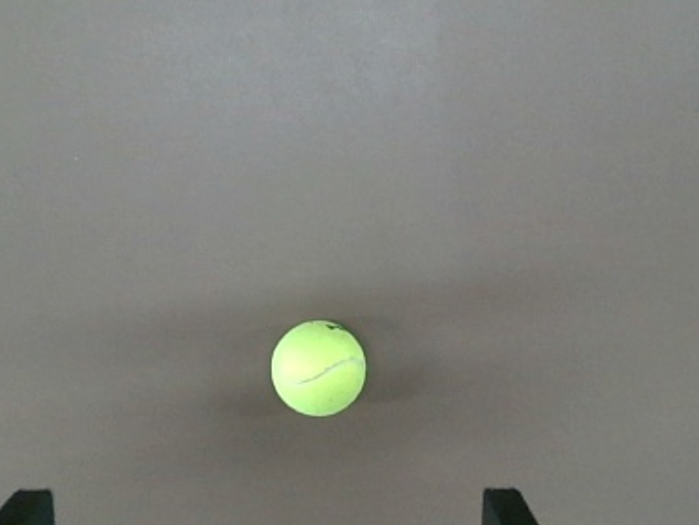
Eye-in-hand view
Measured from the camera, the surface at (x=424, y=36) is 20.8 in away.
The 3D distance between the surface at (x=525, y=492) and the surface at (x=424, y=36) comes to 14.4 in.
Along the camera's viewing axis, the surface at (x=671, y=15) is 21.0 in out.
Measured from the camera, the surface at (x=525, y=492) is 23.5 in away.
